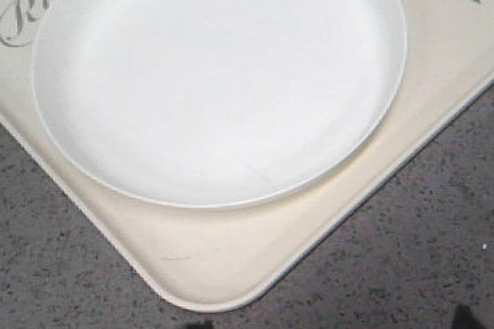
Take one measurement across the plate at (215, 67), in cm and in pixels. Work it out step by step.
Actual size ~ 18.1 cm
Edges: (32, 69), (402, 69)
Size in pixels = 402 - 32 = 370 px
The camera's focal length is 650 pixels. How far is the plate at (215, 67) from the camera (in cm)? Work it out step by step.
Distance from the camera = focal length * actual size / size in pixels = 650 * 18.1 / 370 = 31.8 cm
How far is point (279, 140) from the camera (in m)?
0.317
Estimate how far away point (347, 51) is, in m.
0.338
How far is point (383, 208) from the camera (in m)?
0.303
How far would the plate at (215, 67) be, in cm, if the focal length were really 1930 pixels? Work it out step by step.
Distance from the camera = focal length * actual size / size in pixels = 1930 * 18.1 / 370 = 94.4 cm
